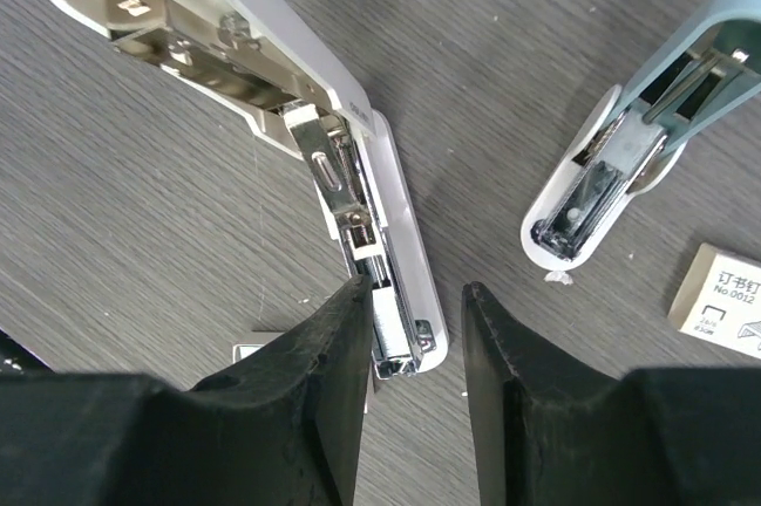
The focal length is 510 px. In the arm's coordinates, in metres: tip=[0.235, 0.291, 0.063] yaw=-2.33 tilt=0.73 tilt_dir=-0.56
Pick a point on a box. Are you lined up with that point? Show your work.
Box: pixel (747, 307)
Going straight down, the gripper lands at: (440, 256)
Offset right in the image ~ 0.105 m
Offset up in the image ~ -0.009 m
Image right, in the arm's axes = (cos(yaw), sin(yaw)) = (cos(-2.33), sin(-2.33)) = (-0.688, -0.725)
Image up, in the arm's axes = (-sin(yaw), cos(yaw)) = (0.725, -0.688)
Move = offset right * image right + offset up * image up = 0.105 * (-0.688, -0.725) + (-0.009) * (0.725, -0.688) = (-0.079, -0.070) m
Target = tip + move = (0.235, 0.291) + (-0.079, -0.070) = (0.156, 0.221) m
Distance to move = sqrt((-0.079)**2 + (-0.070)**2) = 0.106 m
Lined up (within 0.02 m)? 0.106 >= 0.02, so no
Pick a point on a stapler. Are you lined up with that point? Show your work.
Stapler: pixel (733, 48)
Going straight down, the gripper lands at: (440, 256)
Offset right in the image ~ 0.075 m
Offset up in the image ~ 0.065 m
Image right, in the arm's axes = (cos(yaw), sin(yaw)) = (cos(-2.33), sin(-2.33)) = (-0.688, -0.725)
Image up, in the arm's axes = (-sin(yaw), cos(yaw)) = (0.725, -0.688)
Move = offset right * image right + offset up * image up = 0.075 * (-0.688, -0.725) + 0.065 * (0.725, -0.688) = (-0.004, -0.099) m
Target = tip + move = (0.235, 0.291) + (-0.004, -0.099) = (0.231, 0.192) m
Distance to move = sqrt((-0.004)**2 + (-0.099)**2) = 0.099 m
Lined up (within 0.02 m)? 0.099 >= 0.02, so no
